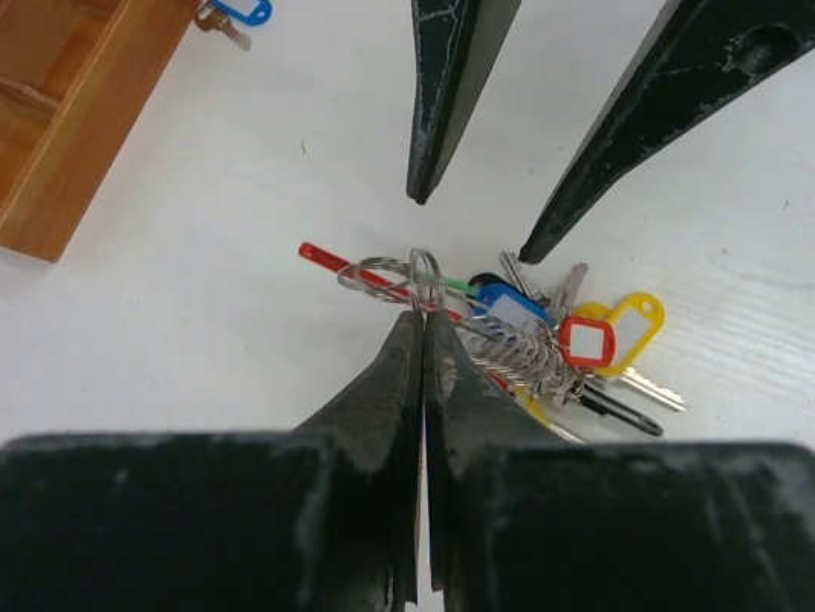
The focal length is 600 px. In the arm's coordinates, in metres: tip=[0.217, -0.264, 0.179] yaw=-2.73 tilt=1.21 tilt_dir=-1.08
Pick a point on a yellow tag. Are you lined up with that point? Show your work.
Yellow tag: pixel (639, 317)
Spot straight below the gripper: (497, 380)
Offset right in the picture ≈ 0.072 m
Offset up in the picture ≈ 0.028 m
Picture right, in the arm's axes = (cos(yaw), sin(yaw)) = (cos(-2.73), sin(-2.73)) = (-0.916, -0.400)
Picture up, in the arm's axes = (-sin(yaw), cos(yaw)) = (0.400, -0.916)
Move = offset right * picture right + offset up * picture up = 0.072 * (-0.916, -0.400) + 0.028 * (0.400, -0.916) = (-0.055, -0.054) m
New position = tip + move = (0.217, -0.264) + (-0.055, -0.054) = (0.162, -0.318) m
Distance to move = sqrt((-0.055)^2 + (-0.054)^2) = 0.077 m
Lined up (within 0.02 m)? 0.077 >= 0.02, so no
